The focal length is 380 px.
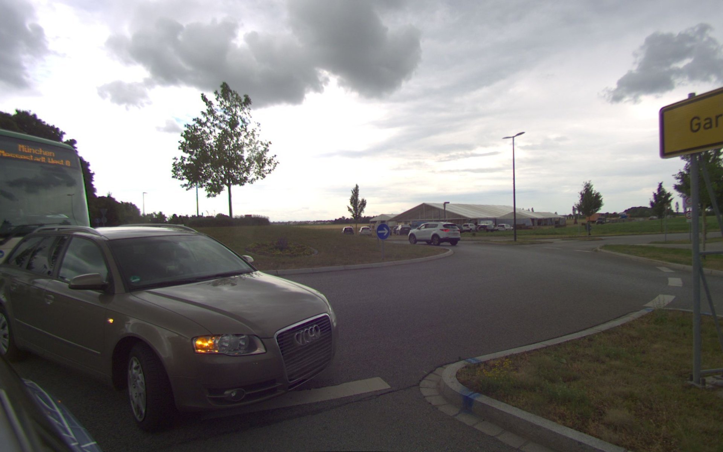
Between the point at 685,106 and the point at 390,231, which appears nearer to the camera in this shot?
the point at 685,106

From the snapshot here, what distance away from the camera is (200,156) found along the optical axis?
1956 centimetres

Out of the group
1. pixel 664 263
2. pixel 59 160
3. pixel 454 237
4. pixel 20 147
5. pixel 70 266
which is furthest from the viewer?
pixel 454 237

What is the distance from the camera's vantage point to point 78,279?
371cm

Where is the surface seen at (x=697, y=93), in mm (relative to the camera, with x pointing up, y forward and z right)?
(1055, 3111, 2832)

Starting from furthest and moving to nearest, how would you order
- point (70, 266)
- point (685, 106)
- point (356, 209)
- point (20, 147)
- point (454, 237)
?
point (356, 209), point (454, 237), point (20, 147), point (70, 266), point (685, 106)

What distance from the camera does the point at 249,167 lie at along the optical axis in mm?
20258

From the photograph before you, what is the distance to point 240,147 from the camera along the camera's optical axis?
72.0 feet

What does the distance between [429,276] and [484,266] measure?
3067mm

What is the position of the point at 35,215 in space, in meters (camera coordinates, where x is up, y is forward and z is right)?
(0.19, 7.91, -6.74)

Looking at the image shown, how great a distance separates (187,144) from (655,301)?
65.8 feet

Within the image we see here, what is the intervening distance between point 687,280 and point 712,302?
9.38 ft

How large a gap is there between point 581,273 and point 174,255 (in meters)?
10.1

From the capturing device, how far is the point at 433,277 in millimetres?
9611

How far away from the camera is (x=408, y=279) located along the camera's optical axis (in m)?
9.33

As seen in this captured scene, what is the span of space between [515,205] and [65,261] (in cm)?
2987

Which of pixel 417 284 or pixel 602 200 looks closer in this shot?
pixel 417 284

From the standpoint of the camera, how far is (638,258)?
48.1 feet

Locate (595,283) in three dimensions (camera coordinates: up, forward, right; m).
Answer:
(-1.30, 8.50, 5.43)

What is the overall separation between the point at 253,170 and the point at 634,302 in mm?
17929

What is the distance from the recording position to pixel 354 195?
4050 cm

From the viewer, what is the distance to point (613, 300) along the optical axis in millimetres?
6733
